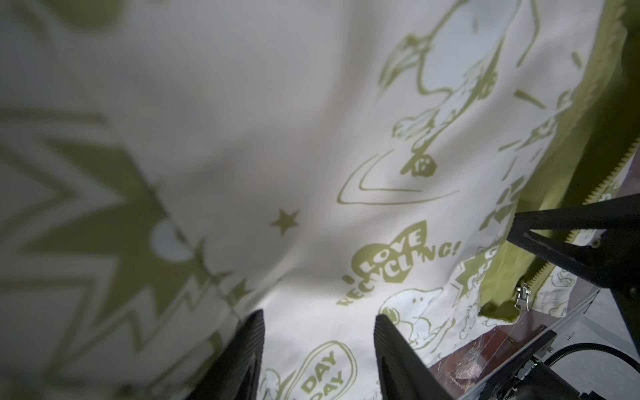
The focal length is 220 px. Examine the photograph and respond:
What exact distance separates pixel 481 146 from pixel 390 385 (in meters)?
0.090

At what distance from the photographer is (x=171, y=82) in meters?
0.051

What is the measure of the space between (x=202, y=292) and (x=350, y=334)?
0.257 feet

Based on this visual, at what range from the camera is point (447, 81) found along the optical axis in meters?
0.070

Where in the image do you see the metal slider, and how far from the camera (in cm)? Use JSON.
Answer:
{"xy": [522, 296], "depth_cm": 23.4}

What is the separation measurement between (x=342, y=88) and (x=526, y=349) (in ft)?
1.773

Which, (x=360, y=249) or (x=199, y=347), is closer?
(x=199, y=347)

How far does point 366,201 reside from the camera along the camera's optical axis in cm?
8.3

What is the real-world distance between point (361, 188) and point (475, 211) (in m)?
0.063

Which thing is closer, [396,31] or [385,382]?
[396,31]

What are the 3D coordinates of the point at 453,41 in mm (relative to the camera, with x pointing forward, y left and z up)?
(64, -38, 42)

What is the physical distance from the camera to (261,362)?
9.2cm

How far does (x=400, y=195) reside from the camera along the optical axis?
8.6 cm

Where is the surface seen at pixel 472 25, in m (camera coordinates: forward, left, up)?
(0.063, -0.043, 0.046)

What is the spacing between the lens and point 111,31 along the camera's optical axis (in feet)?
0.147

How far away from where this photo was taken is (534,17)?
0.072m

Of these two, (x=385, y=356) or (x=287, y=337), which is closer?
(x=385, y=356)

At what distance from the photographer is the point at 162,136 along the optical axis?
53 mm
